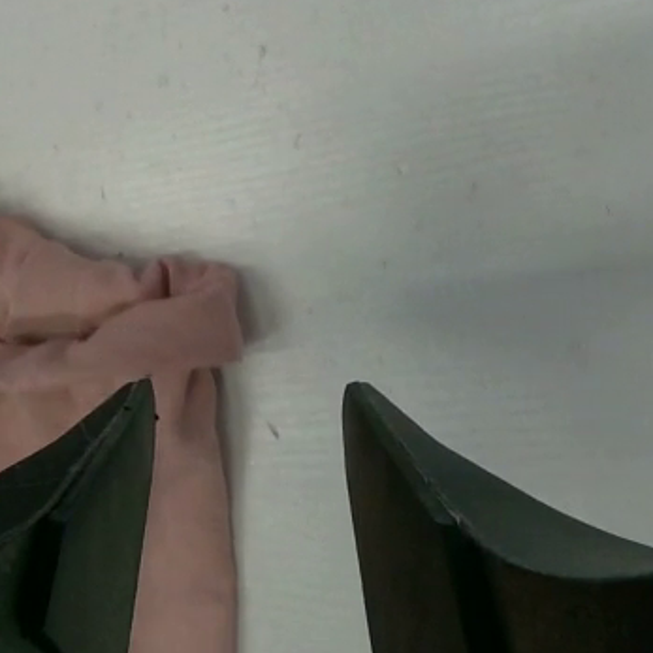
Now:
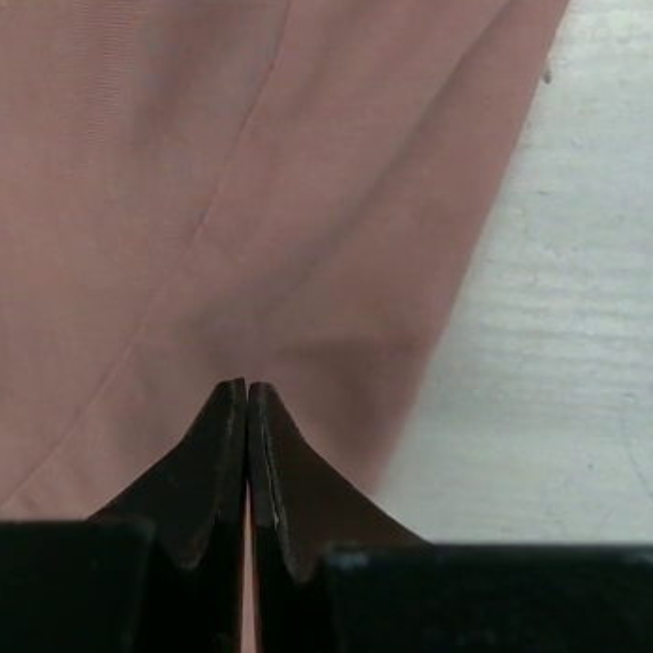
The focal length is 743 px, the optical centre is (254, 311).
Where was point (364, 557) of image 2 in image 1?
on the gripper
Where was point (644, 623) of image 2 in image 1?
on the gripper
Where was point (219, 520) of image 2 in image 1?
on the gripper
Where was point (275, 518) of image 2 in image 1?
on the gripper
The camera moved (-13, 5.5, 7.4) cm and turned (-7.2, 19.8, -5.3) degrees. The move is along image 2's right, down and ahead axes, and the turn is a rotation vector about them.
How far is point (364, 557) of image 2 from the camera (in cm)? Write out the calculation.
Match in image 1: it moves with the camera, so can't triangulate
Depth by eye: about 3.3 cm
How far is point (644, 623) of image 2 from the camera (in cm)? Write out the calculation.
Match in image 1: it moves with the camera, so can't triangulate
Depth by eye: about 3.1 cm
